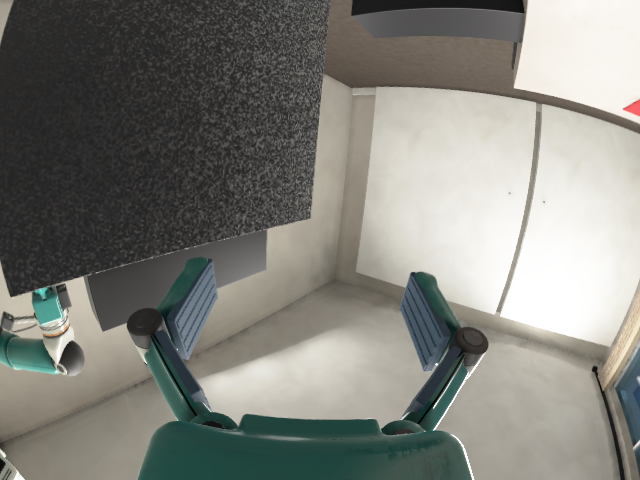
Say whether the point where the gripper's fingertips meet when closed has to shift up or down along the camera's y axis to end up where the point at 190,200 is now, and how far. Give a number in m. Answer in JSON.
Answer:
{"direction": "up", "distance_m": 0.067}

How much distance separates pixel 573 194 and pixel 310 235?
304.1cm

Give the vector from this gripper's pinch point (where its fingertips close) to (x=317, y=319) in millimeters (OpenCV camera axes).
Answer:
(-23, 859, 2839)

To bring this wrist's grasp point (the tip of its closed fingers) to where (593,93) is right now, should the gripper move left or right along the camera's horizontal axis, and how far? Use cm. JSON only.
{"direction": "right", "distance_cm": 57.2}

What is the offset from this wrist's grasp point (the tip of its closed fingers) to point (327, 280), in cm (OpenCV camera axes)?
(11.2, 55.5, 376.9)

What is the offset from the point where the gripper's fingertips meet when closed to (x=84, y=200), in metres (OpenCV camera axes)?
(-0.209, -0.058, 0.050)

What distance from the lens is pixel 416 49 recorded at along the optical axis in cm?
171.3

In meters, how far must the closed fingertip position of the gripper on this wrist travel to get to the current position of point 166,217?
0.213

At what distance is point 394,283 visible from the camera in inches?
132.15

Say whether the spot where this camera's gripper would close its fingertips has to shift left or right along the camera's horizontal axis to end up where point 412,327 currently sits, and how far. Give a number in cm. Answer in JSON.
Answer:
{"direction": "right", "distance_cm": 4.8}

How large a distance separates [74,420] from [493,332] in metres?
4.247

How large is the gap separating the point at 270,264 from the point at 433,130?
2289mm

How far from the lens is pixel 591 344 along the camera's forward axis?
2.036 meters

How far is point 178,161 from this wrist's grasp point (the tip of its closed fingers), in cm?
22.1

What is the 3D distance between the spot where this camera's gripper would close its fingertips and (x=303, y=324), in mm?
2865

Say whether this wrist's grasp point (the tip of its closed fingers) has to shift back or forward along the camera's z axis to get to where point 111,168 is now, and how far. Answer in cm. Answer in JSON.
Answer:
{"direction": "forward", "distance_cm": 6.6}

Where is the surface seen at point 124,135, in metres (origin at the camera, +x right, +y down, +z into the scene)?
(-0.185, -0.099, 0.202)

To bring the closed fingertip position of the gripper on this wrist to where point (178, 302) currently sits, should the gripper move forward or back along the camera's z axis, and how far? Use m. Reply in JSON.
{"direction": "back", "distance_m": 0.039}

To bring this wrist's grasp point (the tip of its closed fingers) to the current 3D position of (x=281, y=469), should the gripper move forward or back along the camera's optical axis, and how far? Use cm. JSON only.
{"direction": "back", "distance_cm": 9.6}

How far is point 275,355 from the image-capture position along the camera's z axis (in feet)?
7.634
